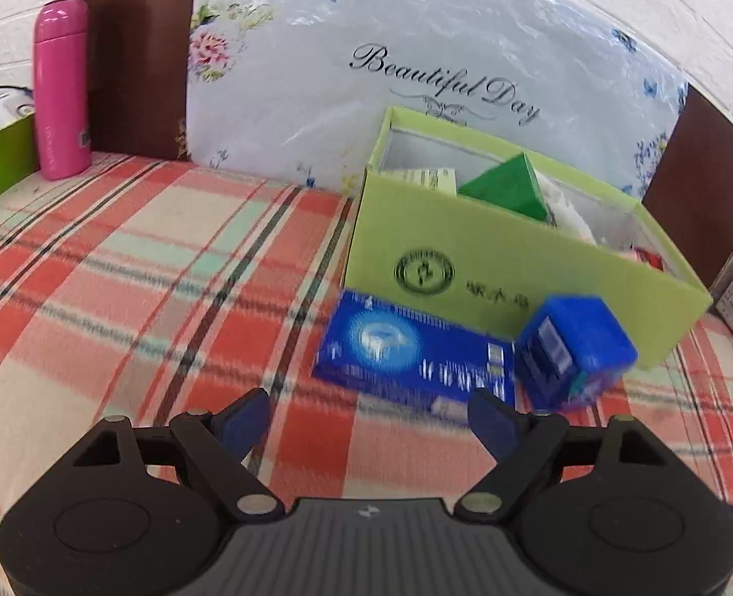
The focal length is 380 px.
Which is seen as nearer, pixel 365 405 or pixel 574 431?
pixel 574 431

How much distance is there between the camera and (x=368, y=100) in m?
0.305

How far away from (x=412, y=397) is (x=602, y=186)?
0.293 m

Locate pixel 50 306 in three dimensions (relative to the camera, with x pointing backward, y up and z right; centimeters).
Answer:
(-17.7, -0.5, -19.8)

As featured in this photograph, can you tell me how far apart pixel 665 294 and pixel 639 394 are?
0.087m

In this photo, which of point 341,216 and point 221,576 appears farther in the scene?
point 341,216

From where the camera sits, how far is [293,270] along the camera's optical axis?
251 millimetres

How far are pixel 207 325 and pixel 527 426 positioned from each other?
0.173 m

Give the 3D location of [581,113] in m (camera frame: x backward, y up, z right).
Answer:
(-0.282, 0.172, 0.199)

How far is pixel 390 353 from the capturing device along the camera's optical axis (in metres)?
0.195

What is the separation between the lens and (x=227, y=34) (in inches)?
10.40

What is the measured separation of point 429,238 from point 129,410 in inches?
7.24

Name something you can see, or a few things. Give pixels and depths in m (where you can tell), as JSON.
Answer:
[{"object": "flat blue carton", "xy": [415, 358], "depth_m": 0.195}, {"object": "blue cube box", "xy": [575, 350], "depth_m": 0.179}, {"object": "green carton", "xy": [506, 190], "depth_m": 0.230}, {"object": "light green open box", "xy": [502, 266], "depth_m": 0.215}, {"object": "pink bottle", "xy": [61, 87]}]

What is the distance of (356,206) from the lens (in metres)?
0.339

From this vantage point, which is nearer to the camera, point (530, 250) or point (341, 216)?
point (530, 250)

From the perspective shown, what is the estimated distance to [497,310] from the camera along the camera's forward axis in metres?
0.238

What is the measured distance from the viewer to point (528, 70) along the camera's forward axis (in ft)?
0.876

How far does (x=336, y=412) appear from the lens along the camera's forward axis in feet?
0.602
